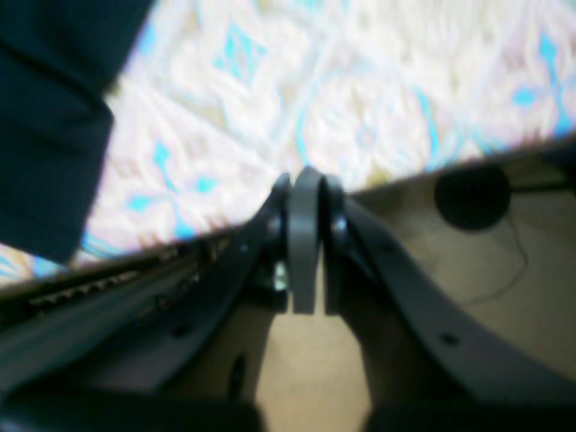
Prompt: Kindly provide the distance between the spot at pixel x=277, y=66 and the shirt at x=12, y=120. (in mm)
Response: 157mm

Prompt: Where along the depth axis is the shirt at x=12, y=120, counting from the camera in mm?
Response: 201mm

Prompt: Estimate the distance that separates the spot at pixel x=518, y=128 and the spot at pixel x=227, y=122. (in mm)
Response: 183mm

Prompt: how far away is the spot at pixel x=227, y=122 from the camera in this shot
(in mm)
Response: 202mm

Prompt: For the log: distance between the spot at pixel x=141, y=57 and the spot at pixel x=381, y=27 in mm?
Response: 146mm

